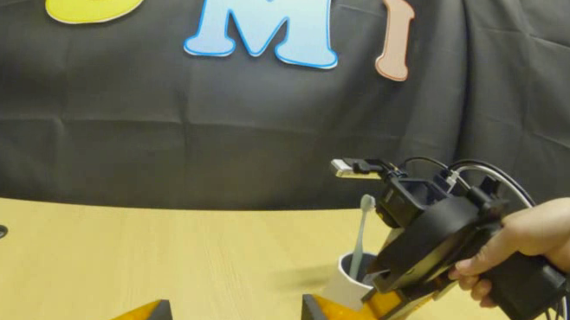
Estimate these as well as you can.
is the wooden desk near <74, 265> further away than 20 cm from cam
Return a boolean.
True
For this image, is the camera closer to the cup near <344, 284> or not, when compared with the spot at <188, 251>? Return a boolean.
True
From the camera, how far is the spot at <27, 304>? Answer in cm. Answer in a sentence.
From the lens, the spot at <27, 304> is about 20 cm away.
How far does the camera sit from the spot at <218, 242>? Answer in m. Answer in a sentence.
Along the camera's viewing axis, the spot at <218, 242> is 0.51 m out.
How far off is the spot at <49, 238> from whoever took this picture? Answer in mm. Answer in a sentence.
The spot at <49, 238> is at a depth of 358 mm.
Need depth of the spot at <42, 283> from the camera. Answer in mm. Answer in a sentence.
The spot at <42, 283> sits 249 mm from the camera.
